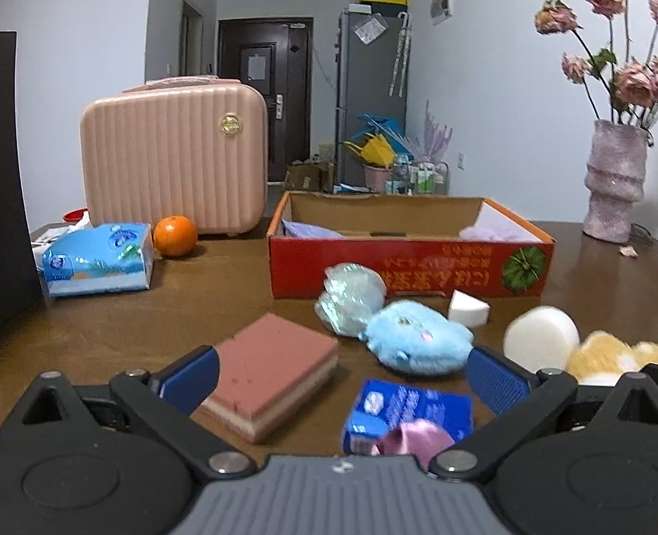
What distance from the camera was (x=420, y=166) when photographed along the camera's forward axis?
2043 millimetres

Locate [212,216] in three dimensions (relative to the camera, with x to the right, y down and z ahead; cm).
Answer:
(-18.0, -7.7, 58.0)

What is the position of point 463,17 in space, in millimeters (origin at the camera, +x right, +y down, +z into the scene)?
(721, -1347, 1704)

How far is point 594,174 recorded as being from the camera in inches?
24.93

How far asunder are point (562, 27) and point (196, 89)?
1.850ft

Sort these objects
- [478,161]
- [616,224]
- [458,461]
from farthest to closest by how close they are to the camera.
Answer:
[478,161]
[616,224]
[458,461]

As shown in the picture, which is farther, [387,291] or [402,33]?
[402,33]

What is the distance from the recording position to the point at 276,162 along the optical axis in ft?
15.819

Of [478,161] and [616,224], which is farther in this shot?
[478,161]

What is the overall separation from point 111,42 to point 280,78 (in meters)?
2.569

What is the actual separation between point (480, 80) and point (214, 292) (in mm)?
1739

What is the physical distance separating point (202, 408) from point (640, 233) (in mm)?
899

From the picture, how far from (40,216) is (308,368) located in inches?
132.69

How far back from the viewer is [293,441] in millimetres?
238

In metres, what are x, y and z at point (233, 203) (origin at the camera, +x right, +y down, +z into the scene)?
(-0.145, -0.097, 0.576)

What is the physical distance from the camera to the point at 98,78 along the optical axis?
224.5cm

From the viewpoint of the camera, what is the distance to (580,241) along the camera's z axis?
2.097 ft

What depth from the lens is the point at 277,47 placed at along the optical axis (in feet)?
13.929

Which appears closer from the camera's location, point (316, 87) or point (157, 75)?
point (157, 75)

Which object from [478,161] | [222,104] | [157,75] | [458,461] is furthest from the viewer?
[157,75]

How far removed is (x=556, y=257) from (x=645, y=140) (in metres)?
0.335

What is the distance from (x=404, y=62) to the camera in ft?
9.249

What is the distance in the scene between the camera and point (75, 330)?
34.0 centimetres
